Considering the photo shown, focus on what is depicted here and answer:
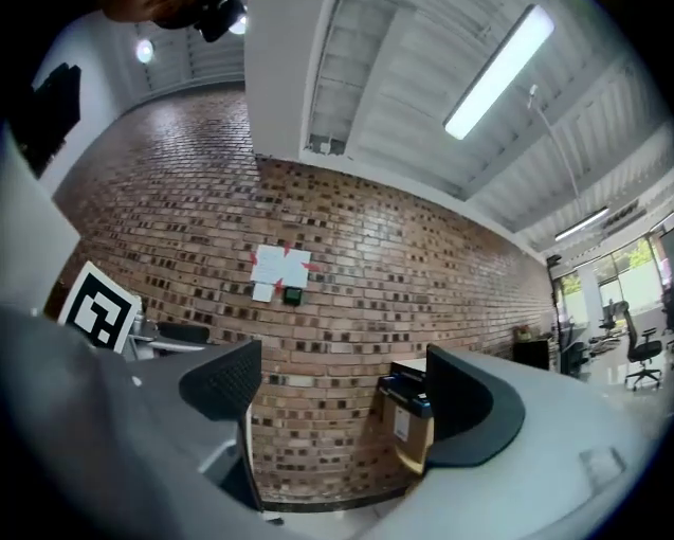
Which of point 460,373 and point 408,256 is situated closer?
point 460,373

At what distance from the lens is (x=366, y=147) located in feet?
4.36

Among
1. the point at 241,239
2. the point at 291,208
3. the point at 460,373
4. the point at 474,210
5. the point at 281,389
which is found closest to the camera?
the point at 460,373

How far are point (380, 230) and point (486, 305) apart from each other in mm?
1185

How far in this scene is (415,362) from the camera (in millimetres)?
743

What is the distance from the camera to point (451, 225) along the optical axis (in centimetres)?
130.6

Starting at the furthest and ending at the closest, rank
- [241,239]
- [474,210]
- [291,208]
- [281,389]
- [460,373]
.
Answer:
[474,210], [291,208], [241,239], [281,389], [460,373]

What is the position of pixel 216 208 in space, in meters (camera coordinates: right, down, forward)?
(-0.782, -0.398, 0.860)

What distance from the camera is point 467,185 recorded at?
149.1 cm

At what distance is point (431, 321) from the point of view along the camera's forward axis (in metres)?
0.93

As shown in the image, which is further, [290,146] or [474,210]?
[474,210]

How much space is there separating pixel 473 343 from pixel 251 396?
58.73 inches

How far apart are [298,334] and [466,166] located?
222.8cm

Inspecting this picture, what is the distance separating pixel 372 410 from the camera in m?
0.69

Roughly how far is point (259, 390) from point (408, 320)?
2.932ft

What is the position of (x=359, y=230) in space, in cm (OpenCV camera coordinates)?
(14.6, -26.1, 103.0)

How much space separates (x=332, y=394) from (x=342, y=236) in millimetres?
883

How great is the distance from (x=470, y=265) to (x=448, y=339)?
741 millimetres

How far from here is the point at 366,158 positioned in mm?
1435

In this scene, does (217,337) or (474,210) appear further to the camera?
(474,210)

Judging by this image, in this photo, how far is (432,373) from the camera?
0.07 meters

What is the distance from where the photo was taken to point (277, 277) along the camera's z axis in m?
0.82

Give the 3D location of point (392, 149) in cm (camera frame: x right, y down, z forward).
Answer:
(53.9, -118.3, 130.9)
